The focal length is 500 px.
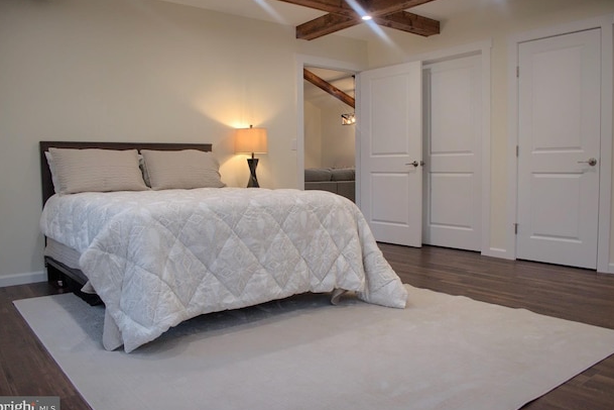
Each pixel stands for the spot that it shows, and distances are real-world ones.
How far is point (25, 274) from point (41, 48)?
1682 mm

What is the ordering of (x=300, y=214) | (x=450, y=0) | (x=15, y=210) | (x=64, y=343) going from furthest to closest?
(x=450, y=0) > (x=15, y=210) > (x=300, y=214) > (x=64, y=343)

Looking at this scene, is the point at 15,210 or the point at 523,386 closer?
the point at 523,386

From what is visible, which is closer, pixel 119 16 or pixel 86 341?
pixel 86 341

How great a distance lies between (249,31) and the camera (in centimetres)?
490

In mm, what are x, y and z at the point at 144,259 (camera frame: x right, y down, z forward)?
(-738, 245, 2283)

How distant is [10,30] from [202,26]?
157cm

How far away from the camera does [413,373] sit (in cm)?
199

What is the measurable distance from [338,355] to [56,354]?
1.26 m

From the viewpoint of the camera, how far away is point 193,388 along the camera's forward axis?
1892 mm

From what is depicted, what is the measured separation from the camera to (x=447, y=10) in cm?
471

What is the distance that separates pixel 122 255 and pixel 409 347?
1383mm

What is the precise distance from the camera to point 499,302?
304 cm

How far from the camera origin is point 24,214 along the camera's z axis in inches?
147

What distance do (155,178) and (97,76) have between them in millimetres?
964

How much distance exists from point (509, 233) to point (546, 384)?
2.85 m

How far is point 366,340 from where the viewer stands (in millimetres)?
2374

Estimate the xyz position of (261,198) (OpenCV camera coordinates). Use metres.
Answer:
(-0.25, -0.04, 2.80)

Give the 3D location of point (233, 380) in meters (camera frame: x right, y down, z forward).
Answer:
(-0.29, 0.68, 1.96)

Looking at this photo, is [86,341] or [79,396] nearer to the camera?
[79,396]

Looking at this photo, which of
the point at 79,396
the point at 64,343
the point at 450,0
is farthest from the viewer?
the point at 450,0

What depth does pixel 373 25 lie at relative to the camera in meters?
5.20

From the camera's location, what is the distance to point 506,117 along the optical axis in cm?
456
